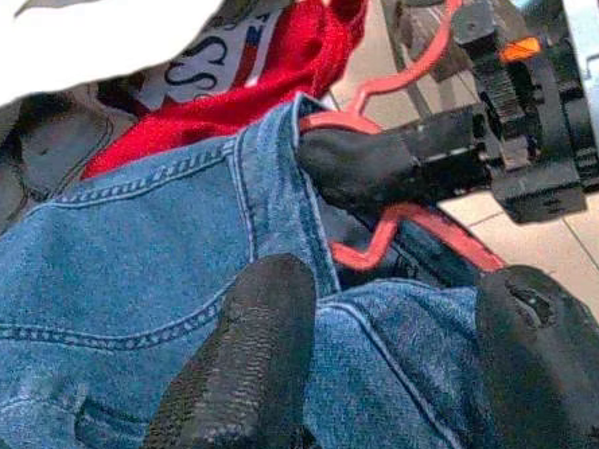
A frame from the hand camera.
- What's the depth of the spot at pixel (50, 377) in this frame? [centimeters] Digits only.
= 20
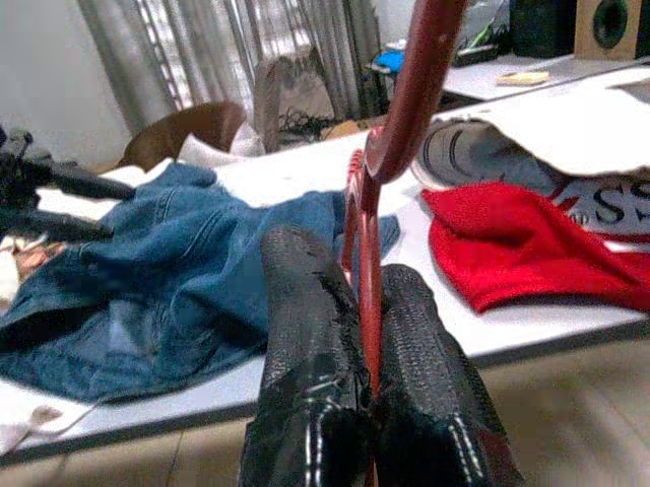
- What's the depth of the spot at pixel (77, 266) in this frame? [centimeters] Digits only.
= 35
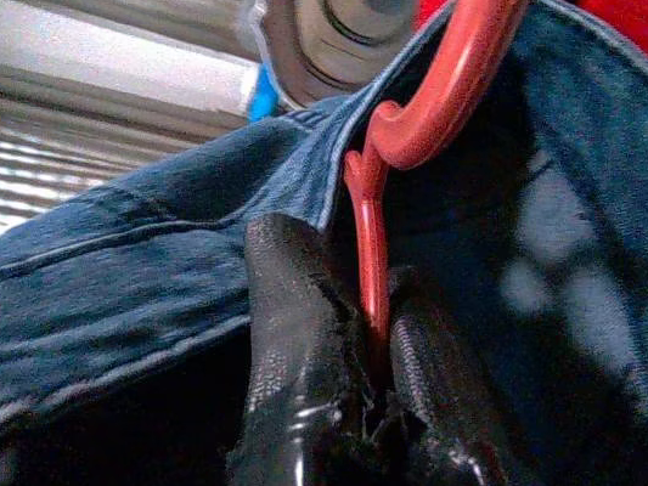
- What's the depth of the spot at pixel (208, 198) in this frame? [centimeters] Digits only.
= 14
